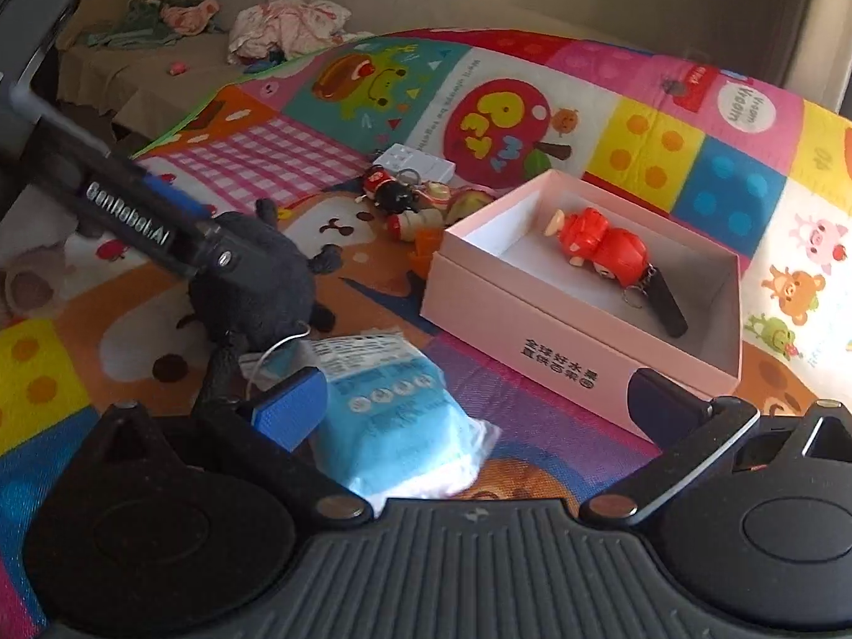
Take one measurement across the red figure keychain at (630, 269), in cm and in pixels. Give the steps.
Physical size ≈ 13.3 cm
Opposite edges: (554, 214), (675, 301)
Size in pixels = √((675 - 554)² + (301 - 214)²) = 149 px
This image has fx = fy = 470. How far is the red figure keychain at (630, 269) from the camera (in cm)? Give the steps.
Distance from the camera = focal length · physical size / size in pixels = 470 · 13.3 / 149 = 42.0 cm
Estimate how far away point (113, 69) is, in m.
1.018
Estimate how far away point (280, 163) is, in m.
0.469
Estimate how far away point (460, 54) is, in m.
0.539
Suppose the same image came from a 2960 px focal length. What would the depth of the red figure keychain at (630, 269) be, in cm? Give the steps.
Distance from the camera = focal length · physical size / size in pixels = 2960 · 13.3 / 149 = 264.2 cm
